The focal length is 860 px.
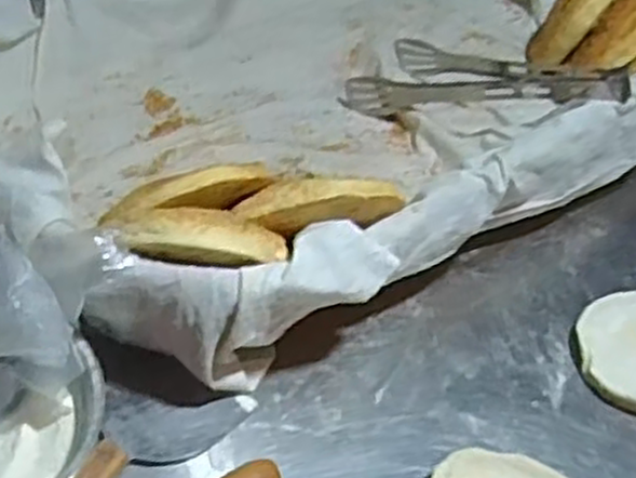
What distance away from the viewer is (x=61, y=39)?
0.84m

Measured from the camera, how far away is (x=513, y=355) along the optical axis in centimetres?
69.5

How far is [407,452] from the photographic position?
0.63 metres

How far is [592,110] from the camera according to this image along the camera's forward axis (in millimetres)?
751

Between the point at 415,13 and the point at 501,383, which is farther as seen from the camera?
the point at 415,13

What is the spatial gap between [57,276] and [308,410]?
215 millimetres

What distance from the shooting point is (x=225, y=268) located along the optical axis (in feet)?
1.87

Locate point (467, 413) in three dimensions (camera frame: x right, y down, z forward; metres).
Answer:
(0.109, 0.130, 0.652)

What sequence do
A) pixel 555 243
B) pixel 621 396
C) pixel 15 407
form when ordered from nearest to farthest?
1. pixel 15 407
2. pixel 621 396
3. pixel 555 243

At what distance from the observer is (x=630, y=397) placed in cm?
66.3

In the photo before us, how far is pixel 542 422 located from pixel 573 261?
0.17 m

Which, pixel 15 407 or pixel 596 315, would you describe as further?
pixel 596 315

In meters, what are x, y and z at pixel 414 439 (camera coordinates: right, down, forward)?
(0.069, 0.147, 0.636)

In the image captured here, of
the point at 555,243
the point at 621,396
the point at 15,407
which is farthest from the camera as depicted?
the point at 555,243

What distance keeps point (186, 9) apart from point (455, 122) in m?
0.31

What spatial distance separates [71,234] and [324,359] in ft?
0.73

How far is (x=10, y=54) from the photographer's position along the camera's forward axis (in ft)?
2.62

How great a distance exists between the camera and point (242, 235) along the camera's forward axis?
57.2cm

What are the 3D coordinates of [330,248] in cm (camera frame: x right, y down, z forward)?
(0.7, 0.7, 59.8)

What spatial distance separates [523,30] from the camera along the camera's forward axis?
0.99 meters

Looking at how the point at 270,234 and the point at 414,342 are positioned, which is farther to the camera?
the point at 414,342

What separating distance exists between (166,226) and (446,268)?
0.28m

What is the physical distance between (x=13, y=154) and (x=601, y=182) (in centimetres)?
50.8
